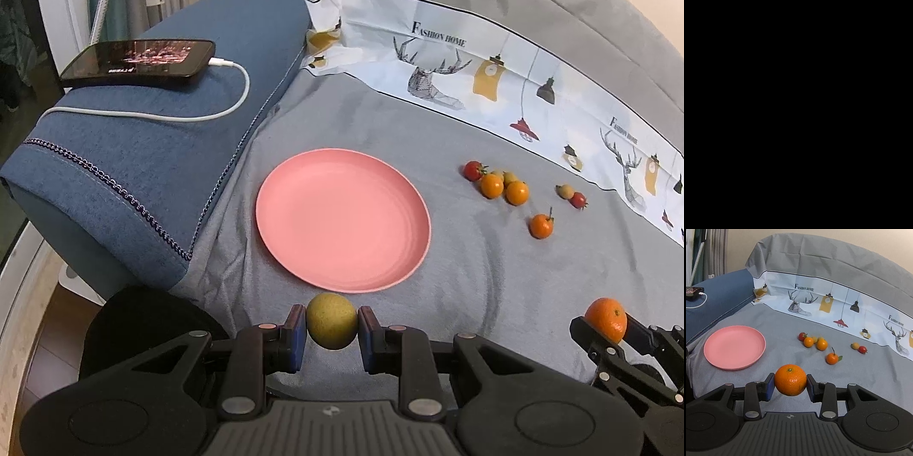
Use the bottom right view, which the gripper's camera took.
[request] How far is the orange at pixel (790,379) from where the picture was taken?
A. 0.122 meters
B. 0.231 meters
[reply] A. 0.122 meters
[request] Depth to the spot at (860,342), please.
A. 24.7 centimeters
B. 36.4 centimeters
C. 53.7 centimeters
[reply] C. 53.7 centimeters
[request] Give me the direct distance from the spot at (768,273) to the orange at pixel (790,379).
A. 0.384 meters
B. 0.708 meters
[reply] B. 0.708 meters
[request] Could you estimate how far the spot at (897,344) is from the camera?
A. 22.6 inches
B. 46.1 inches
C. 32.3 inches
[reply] A. 22.6 inches
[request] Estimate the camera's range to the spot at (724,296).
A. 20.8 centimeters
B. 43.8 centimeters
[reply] B. 43.8 centimeters
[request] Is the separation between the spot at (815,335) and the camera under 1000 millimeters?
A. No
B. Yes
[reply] B. Yes
